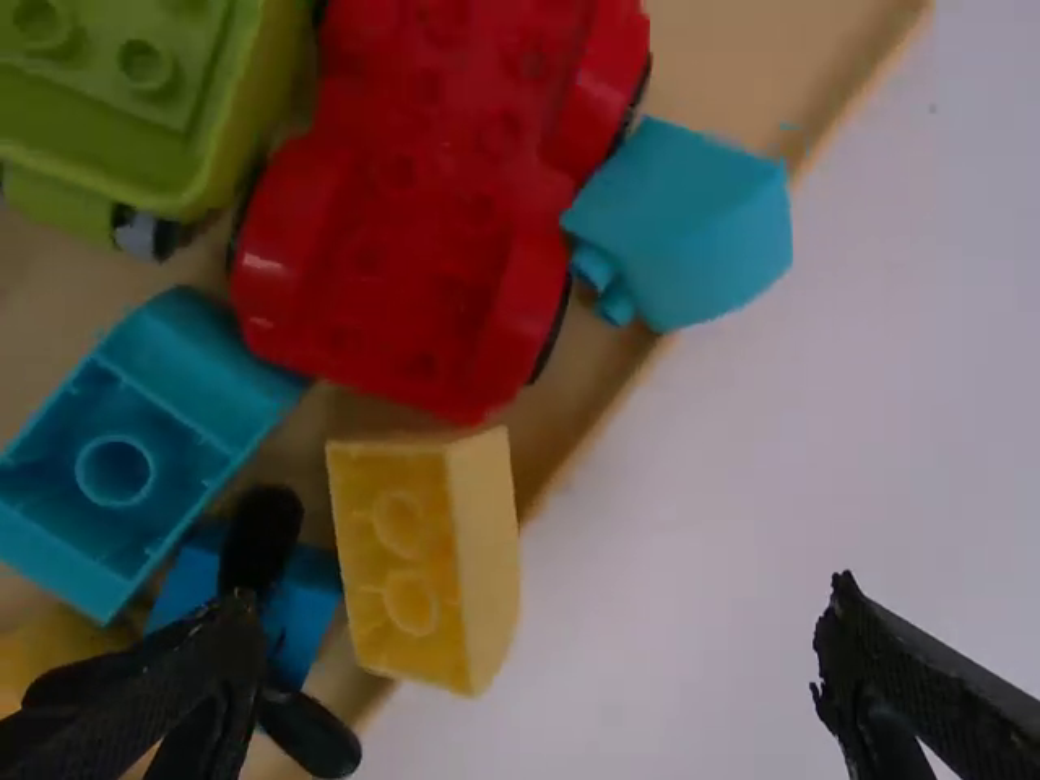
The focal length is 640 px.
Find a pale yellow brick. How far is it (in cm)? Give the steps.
Pixel: (428, 559)
Edge pixels: (341, 572), (519, 558)
Span in pixels = √((519 - 341)² + (572 - 558)²) = 179 px
Real span ≈ 3.6 cm
Distance from the camera = focal length × real span / span in pixels = 640 × 3.6 / 179 = 12.9 cm
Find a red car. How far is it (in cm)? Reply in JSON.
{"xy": [431, 213], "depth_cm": 11.5}
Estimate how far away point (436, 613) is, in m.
0.119
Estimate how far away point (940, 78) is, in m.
0.165
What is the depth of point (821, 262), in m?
0.163
